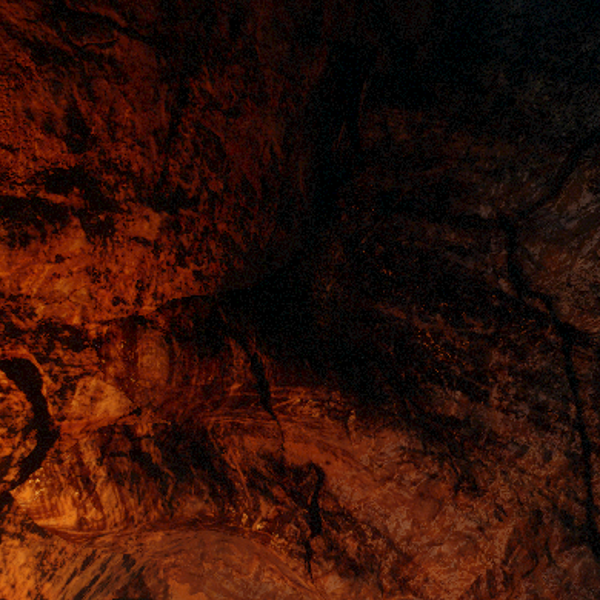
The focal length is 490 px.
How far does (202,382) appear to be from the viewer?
2.99 meters

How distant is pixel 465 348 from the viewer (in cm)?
346

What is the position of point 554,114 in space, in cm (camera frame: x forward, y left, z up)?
(333, -169, 122)

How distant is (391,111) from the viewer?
3312 millimetres

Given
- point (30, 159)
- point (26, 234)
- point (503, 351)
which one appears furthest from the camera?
point (503, 351)

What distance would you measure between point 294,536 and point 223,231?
2.17 meters

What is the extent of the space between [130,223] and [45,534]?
207cm

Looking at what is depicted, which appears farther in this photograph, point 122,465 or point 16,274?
point 122,465

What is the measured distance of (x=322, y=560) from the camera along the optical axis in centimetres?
332

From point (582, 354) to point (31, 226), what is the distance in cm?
316

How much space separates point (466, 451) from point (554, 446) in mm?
554

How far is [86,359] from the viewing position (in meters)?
2.49

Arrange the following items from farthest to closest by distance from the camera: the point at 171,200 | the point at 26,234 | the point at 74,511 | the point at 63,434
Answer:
1. the point at 74,511
2. the point at 63,434
3. the point at 171,200
4. the point at 26,234

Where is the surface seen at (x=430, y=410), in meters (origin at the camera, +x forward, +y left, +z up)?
(3.39, -0.91, -0.78)

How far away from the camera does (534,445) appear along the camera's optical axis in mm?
3191

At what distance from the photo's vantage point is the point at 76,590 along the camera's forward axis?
353 cm

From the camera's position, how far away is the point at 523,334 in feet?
10.9

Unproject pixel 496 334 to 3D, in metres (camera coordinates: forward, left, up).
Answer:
(3.39, -1.36, -0.25)

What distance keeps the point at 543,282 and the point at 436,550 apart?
192 cm

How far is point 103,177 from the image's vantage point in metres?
2.13

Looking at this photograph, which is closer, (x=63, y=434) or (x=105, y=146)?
(x=105, y=146)

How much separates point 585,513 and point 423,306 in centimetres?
167

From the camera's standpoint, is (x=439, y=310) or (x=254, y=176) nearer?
(x=254, y=176)
